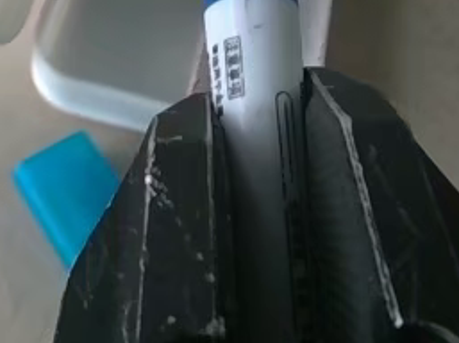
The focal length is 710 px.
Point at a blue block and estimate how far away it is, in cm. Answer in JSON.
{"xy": [66, 183], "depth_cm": 18.5}
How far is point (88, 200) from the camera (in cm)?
18.4
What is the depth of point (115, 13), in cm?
21.2
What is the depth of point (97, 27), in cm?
20.9
